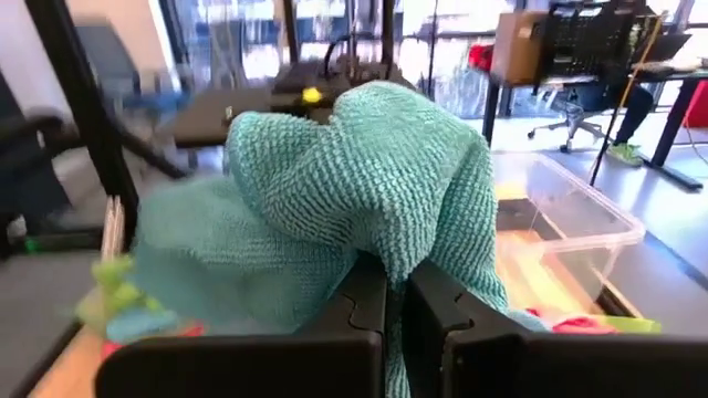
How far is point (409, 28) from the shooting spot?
10.544 feet

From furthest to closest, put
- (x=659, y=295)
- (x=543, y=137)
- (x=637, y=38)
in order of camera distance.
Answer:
(x=543, y=137) > (x=637, y=38) > (x=659, y=295)

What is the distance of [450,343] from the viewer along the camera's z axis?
0.187ft

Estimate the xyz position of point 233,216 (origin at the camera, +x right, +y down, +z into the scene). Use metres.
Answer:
(-0.041, 0.006, 0.117)

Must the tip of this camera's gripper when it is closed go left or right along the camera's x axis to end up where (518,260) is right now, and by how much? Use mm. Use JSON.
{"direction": "right", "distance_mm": 166}

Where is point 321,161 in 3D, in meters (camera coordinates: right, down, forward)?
(-0.010, -0.009, 0.090)

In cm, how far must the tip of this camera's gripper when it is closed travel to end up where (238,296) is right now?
5.1

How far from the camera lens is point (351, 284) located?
0.077 m

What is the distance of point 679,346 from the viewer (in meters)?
0.035

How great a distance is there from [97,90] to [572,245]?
660mm

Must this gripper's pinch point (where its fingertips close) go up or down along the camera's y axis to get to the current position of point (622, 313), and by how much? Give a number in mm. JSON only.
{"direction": "down", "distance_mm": 134}

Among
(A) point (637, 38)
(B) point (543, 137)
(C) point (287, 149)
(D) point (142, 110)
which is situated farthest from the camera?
(B) point (543, 137)

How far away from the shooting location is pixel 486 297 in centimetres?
10.2

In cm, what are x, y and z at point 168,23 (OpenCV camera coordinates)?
(-170.4, -155.2, 315.0)

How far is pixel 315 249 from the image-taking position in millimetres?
103

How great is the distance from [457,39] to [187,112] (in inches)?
109.46

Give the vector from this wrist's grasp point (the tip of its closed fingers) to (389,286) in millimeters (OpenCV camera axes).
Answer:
(-4, 2, -25)

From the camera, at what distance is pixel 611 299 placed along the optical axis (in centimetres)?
49.7

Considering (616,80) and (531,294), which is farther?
(616,80)

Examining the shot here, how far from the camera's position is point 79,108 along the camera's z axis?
20.21 inches

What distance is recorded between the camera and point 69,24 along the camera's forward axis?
0.472 metres

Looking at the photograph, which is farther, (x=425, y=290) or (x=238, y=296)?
(x=238, y=296)

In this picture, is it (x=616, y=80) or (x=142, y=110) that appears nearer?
(x=616, y=80)

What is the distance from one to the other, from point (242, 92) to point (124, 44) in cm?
241.5

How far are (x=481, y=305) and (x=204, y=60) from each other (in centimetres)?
382.6

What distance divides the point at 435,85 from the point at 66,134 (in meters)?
3.132

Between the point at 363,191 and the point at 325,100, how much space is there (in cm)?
43.1
